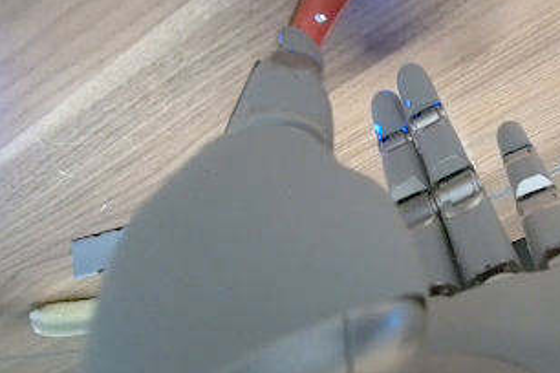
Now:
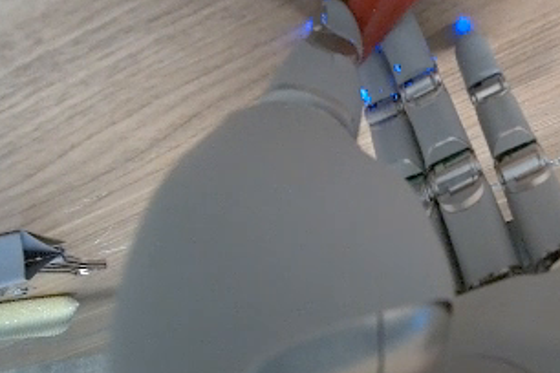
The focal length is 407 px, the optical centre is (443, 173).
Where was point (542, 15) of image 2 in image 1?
[537, 15]
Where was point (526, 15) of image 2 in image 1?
[523, 16]
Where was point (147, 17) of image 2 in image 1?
[248, 38]
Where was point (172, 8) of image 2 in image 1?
[264, 30]
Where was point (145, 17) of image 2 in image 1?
[247, 38]
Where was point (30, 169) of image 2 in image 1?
[161, 162]
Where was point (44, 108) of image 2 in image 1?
[177, 111]
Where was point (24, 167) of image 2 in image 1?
[157, 160]
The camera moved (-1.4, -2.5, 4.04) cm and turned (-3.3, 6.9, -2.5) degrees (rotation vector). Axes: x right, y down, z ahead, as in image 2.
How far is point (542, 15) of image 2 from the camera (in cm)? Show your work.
Match in image 1: (537, 15)
Lens distortion: small, but non-square pixels can throw off triangulation
Estimated depth: about 16.6 cm
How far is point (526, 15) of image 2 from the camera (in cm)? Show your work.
Match in image 1: (523, 16)
Lens distortion: small, but non-square pixels can throw off triangulation
Estimated depth: about 16.3 cm
